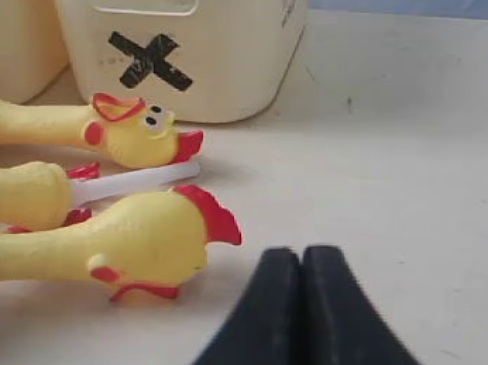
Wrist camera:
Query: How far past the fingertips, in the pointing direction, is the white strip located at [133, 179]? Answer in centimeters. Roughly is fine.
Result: It's 29 cm.
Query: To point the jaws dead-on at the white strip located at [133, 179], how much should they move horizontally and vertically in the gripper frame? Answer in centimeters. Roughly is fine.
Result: Go 10 cm to the left and 12 cm down.
